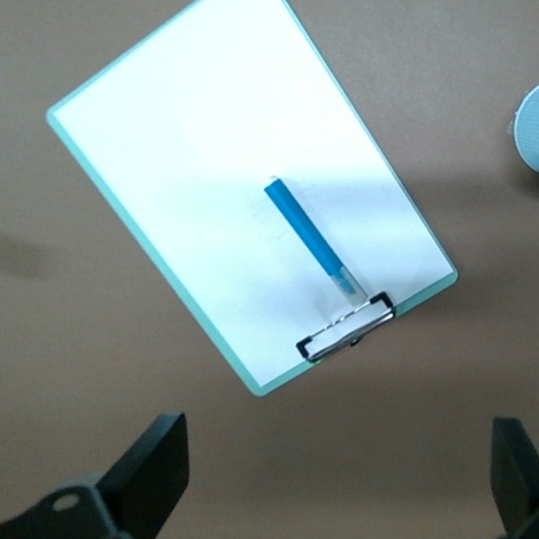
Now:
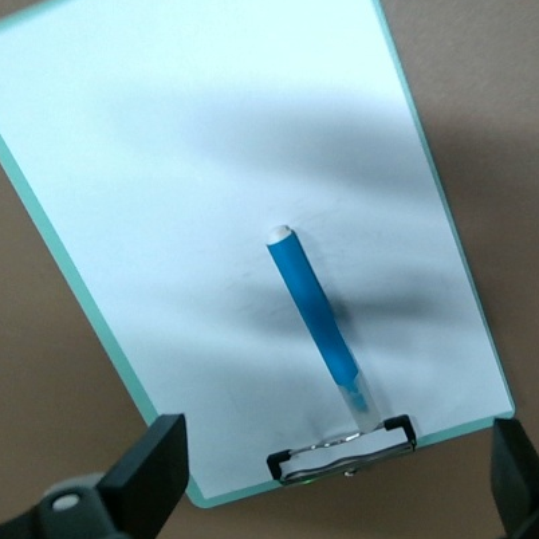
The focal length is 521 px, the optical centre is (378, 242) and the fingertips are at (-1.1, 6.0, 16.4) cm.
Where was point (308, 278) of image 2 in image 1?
[295, 207]
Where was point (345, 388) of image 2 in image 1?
[335, 277]
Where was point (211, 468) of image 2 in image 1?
[260, 362]
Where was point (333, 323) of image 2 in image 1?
[318, 234]
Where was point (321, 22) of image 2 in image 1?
[267, 43]
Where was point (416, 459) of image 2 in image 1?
[399, 324]
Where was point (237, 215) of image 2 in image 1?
[242, 176]
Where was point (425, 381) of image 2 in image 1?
[389, 263]
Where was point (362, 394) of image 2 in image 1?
[348, 280]
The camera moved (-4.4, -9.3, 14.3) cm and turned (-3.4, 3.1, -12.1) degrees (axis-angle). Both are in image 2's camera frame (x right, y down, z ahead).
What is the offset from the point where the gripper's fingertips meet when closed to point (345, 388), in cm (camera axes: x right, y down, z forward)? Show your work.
Match in image 1: (335, 277)
Lens distortion: small
Corrected for the turn = (335, 277) rotated by (3.4, -3.1, 12.1) degrees = (304, 234)
Disparity in y = 234 - 388 = -154 px
Pixels from centre = 234 - 242 = -8 px
Depth = (focal length · move down - pixels from centre · move ahead) / disparity = (521 · (-9.3) - (-8) · 14.3) / (-154) = (-4845.3 - (-114.4)) / (-154) = -4730.9 / (-154) = 30.7 cm
Right of the camera = (x - centre x) · depth / focal length = (345 - 378) · 30.7 / 521 = -1.9 cm
Down from the camera = (y - centre y) · depth / focal length = (388 - 242) · 30.7 / 521 = 8.6 cm
Offset = (right, down, depth) - fingertips = (-1.9, 8.6, 30.7) - (-1.1, 6.0, 16.4) = (-0.8, 2.6, 14.3) cm
Between the fingers? no
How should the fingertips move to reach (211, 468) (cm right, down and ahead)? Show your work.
Match in image 1: (260, 362)
Lens distortion: small
Corrected for the turn = (260, 362) rotated by (3.4, -3.1, 12.1) degrees = (212, 301)
Disparity in y = 301 - 468 = -167 px
Pixels from centre = 301 - 242 = 59 px
Depth = (focal length · move down - pixels from centre · move ahead) / disparity = (521 · (-9.3) - 59 · 14.3) / (-167) = (-4845.3 - 843.7) / (-167) = -5689 / (-167) = 34.1 cm
Right of the camera ≈ -11.1 cm
Down from the camera ≈ 15.0 cm
Offset = (right, down, depth) - fingertips = (-11.1, 15.0, 34.1) - (-1.1, 6.0, 16.4) = (-10.0, 9.0, 17.7) cm
Between the fingers? no
